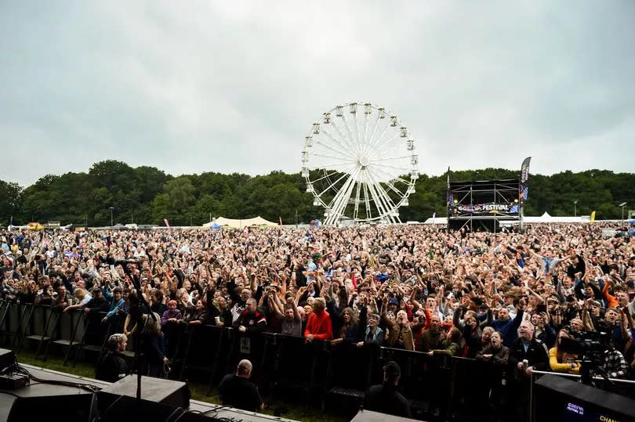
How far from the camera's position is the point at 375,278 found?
39.5 ft

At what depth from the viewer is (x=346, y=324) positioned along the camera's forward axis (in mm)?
6355

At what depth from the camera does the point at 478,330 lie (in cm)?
602

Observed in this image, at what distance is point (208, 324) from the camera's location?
7.30 meters

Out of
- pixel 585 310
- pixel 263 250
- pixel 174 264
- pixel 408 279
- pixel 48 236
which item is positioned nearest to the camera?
pixel 585 310

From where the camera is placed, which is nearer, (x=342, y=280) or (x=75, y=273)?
(x=342, y=280)

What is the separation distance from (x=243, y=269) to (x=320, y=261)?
3336 millimetres

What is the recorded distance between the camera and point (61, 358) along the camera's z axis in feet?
28.5

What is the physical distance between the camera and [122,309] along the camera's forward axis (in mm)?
8258

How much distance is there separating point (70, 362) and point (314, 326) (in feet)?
17.6

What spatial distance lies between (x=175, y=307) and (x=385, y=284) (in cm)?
456

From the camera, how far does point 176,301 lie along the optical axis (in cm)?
862

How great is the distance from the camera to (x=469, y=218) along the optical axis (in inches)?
1363

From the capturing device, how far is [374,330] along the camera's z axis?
5.94 metres

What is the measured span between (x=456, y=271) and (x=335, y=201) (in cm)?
3147

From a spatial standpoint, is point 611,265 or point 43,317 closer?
point 43,317

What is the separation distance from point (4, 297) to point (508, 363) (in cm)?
1153

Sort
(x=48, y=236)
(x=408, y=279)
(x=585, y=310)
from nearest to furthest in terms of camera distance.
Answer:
(x=585, y=310) → (x=408, y=279) → (x=48, y=236)

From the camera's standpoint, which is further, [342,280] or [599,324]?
[342,280]

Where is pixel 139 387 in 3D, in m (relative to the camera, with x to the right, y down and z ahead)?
(-1.25, 1.24, 2.97)

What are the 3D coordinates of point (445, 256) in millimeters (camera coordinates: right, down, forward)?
(4676, 1659, 15422)

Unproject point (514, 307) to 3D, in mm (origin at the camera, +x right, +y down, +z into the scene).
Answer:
(3535, 1729, 7578)

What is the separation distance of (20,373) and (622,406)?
473 cm
